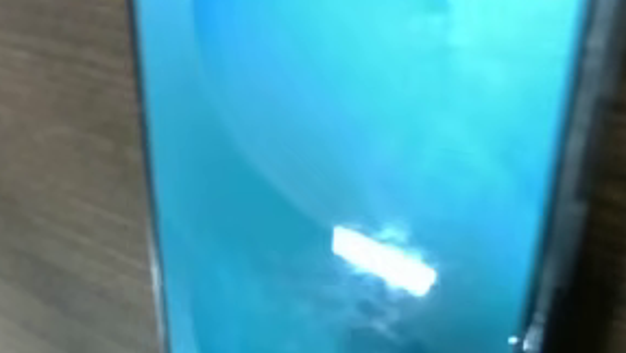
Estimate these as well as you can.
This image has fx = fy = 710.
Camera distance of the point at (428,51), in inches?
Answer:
Around 2.9 inches.
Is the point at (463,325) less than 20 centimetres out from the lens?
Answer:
Yes.
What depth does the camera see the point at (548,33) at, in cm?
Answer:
Around 6.4 centimetres.
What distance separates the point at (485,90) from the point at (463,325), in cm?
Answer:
Around 2.7 centimetres.
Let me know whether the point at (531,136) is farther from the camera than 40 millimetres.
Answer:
Yes.
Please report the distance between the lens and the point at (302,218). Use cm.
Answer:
Around 9.2 centimetres.
